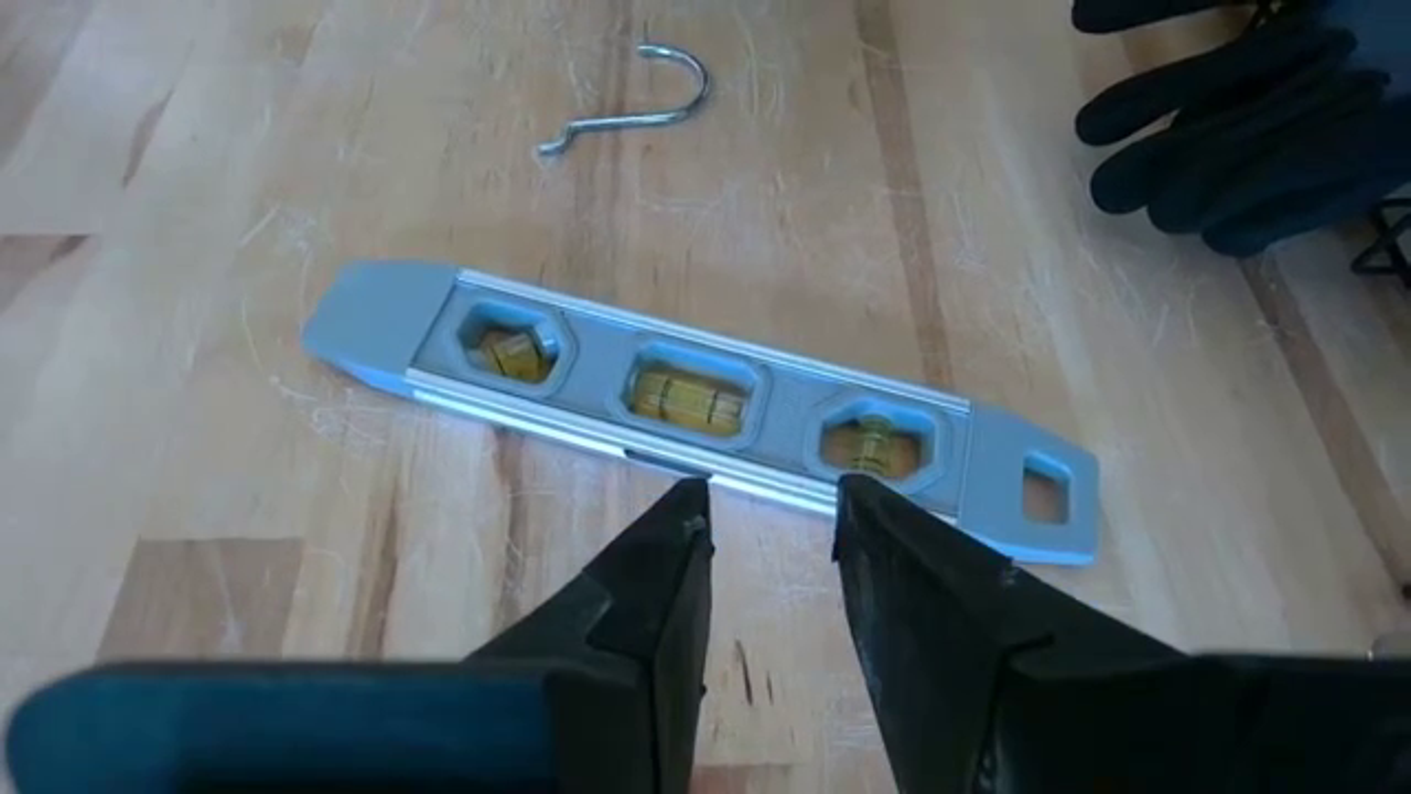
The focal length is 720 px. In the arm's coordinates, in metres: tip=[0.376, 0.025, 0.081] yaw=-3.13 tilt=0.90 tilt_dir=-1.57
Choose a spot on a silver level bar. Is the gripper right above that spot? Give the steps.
Silver level bar: pixel (695, 402)
Spot straight below the gripper: (740, 637)
Offset right in the image: about -0.012 m
Offset up in the image: about 0.062 m
Image right, in the arm's axes = (cos(yaw), sin(yaw)) = (cos(-3.13), sin(-3.13)) = (-1.000, -0.012)
Image up, in the arm's axes = (-sin(yaw), cos(yaw)) = (0.012, -1.000)
Move = offset right * image right + offset up * image up = -0.012 * (-1.000, -0.012) + 0.062 * (0.012, -1.000) = (0.013, -0.062) m
New position = tip + move = (0.376, 0.025) + (0.013, -0.062) = (0.389, -0.037) m
Distance to move = sqrt(0.013^2 + (-0.062)^2) = 0.063 m
Lined up (within 0.02 m)? 0.063 >= 0.02, so no
